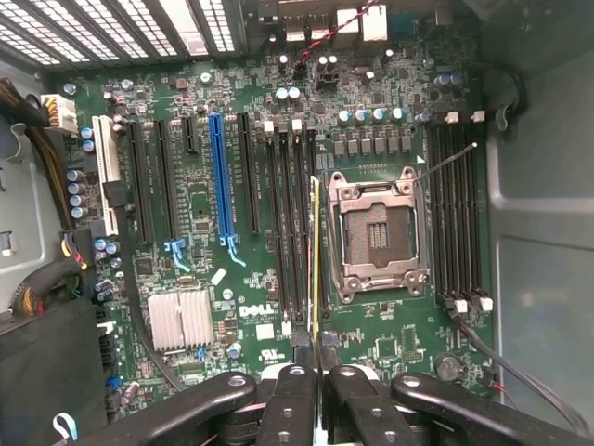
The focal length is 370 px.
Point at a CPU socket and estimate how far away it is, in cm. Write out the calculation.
Position in the image: (378, 250)
Opposite edges: (373, 182), (381, 288)
Size in the image = √((381 - 373)² + (288 - 182)²) = 106 px
Actual size ≈ 8.4 cm
Depth = focal length · actual size / size in the image = 370 · 8.4 / 106 = 29.3 cm
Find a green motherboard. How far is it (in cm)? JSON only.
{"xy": [394, 330], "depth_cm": 29.8}
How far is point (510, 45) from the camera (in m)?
0.250
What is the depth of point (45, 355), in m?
0.203
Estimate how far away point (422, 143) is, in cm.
28.8
